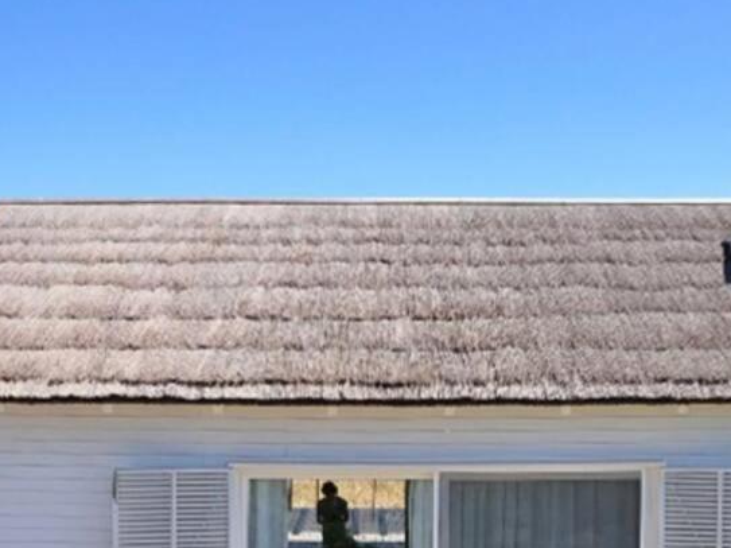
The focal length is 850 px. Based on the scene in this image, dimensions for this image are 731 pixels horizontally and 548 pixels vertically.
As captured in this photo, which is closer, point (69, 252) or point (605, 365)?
point (605, 365)

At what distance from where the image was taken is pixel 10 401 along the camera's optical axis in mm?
8696

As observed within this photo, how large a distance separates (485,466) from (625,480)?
60.3 inches

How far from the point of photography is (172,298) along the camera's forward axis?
32.4 feet

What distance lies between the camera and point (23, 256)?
1060 cm

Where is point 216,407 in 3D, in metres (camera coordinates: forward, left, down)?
(8.78, 1.51, 1.36)

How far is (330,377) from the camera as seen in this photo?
339 inches

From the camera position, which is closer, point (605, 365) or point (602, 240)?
point (605, 365)

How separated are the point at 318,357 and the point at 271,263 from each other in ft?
6.28

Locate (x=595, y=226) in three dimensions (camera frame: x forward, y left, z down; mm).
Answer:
(10847, -2992, -613)

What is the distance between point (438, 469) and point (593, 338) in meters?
2.18

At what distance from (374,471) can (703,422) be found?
138 inches

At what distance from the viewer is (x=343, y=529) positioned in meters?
9.05

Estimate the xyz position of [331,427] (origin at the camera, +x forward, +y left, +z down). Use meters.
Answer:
(8.82, 0.34, 1.59)

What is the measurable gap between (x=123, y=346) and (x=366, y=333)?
2548mm

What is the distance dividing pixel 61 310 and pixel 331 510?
3.71 meters

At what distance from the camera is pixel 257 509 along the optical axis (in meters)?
9.00

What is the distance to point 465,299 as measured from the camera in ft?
31.7

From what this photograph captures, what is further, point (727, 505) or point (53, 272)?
point (53, 272)

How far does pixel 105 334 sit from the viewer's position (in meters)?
9.33

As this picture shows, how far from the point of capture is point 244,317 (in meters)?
9.51
